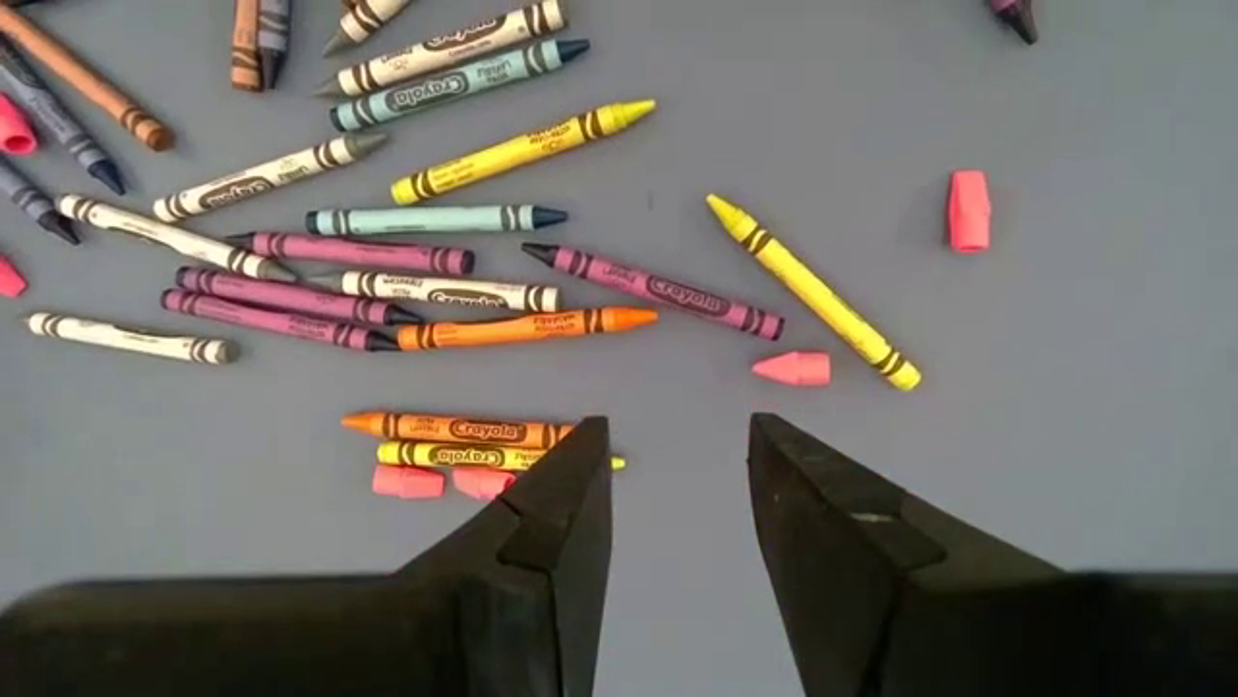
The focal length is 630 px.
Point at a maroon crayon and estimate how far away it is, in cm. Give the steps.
Position in the image: (320, 330)
Endpoints: (164, 297), (397, 346)
Span in pixels = sqrt((397 - 164)^2 + (346 - 297)^2) = 238 px
Physical span ≈ 9.0 cm
Distance from the camera = focal length * physical span / span in pixels = 630 * 9.0 / 238 = 23.8 cm
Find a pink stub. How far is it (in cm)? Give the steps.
Position in the image: (970, 213)
Endpoints: (969, 171), (969, 252)
Span in pixels = 252 - 171 = 81 px
Physical span ≈ 2.5 cm
Distance from the camera = focal length * physical span / span in pixels = 630 * 2.5 / 81 = 19.4 cm
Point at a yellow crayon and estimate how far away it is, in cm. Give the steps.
Position in the image: (776, 258)
Endpoints: (708, 196), (915, 385)
Span in pixels = sqrt((915 - 708)^2 + (385 - 196)^2) = 280 px
Physical span ≈ 9.3 cm
Distance from the camera = focal length * physical span / span in pixels = 630 * 9.3 / 280 = 20.9 cm
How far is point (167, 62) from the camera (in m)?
0.218
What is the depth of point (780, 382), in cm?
21.4
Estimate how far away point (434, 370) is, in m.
0.231
